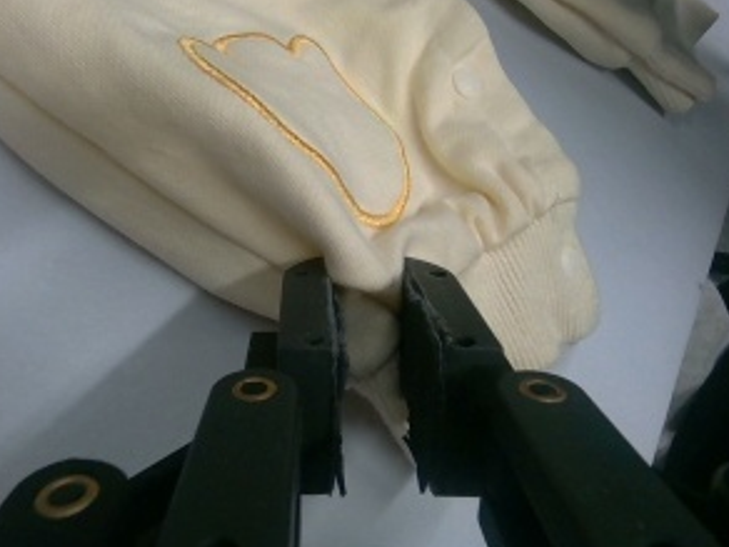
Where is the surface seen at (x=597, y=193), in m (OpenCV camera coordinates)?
(0.082, -0.029, 0.200)

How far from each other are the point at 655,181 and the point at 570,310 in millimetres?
133

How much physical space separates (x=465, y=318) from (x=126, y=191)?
6.0cm

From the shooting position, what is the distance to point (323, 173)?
92 millimetres

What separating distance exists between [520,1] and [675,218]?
0.102m

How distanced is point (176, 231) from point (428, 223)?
0.045 m

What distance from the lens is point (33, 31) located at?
8.1cm

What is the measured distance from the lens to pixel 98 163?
0.288ft

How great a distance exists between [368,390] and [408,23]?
0.093m

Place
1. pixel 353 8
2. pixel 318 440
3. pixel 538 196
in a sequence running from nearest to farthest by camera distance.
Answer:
pixel 318 440
pixel 538 196
pixel 353 8

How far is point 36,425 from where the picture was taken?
0.092 meters

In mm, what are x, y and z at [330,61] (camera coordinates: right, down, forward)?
(-8, -50, 127)

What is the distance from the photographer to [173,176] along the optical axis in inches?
3.42

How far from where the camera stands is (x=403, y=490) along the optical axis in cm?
12.1

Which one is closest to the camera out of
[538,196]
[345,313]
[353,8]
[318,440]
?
[318,440]

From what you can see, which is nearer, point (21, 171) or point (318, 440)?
point (318, 440)

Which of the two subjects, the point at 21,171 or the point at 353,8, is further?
the point at 353,8

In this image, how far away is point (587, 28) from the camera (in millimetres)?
215

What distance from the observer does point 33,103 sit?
84mm

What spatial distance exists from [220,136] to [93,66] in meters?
0.023

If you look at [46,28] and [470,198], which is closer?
[46,28]

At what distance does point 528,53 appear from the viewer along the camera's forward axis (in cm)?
21.6

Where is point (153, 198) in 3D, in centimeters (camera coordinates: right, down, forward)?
(-3.6, -1.3, 9.0)
